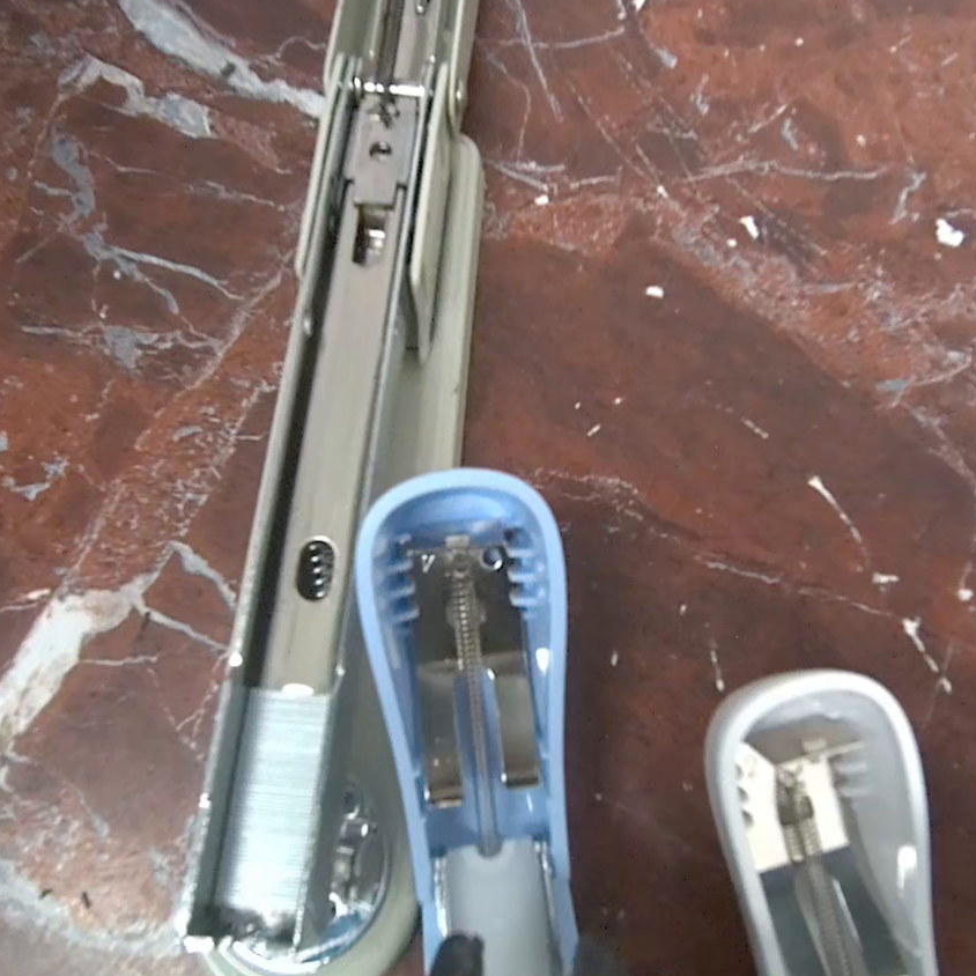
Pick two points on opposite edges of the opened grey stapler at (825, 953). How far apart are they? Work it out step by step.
Real size ≈ 2.5 cm
Endpoints: (757, 965), (933, 936)
Size in pixels = √((933 − 757)² + (965 − 936)²) = 178 px
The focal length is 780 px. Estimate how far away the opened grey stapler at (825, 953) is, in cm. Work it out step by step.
Depth = focal length × real size ÷ size in pixels = 780 × 2.5 ÷ 178 = 11.0 cm
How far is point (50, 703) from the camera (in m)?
0.137
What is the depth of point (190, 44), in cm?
17.6
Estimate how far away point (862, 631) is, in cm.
14.3
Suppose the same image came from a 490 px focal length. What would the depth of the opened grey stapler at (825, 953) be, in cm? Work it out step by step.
Depth = focal length × real size ÷ size in pixels = 490 × 2.5 ÷ 178 = 6.9 cm
